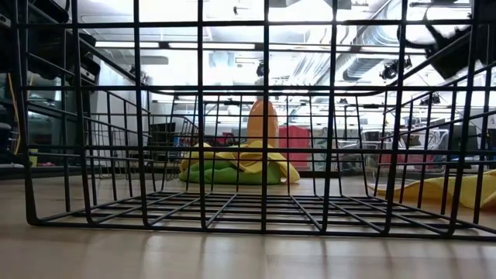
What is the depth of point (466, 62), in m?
0.33
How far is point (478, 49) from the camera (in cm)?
31.5
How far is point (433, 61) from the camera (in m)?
0.34
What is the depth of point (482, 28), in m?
0.24
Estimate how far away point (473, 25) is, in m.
0.25
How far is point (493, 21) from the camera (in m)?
0.24
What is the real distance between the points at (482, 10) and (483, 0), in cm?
9.1
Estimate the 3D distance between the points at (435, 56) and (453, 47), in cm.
2.0
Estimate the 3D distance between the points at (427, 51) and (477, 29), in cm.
9.1
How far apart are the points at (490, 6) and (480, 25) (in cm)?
1.9
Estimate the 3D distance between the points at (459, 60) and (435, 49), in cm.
4.0
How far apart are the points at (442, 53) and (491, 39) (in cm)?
4.5
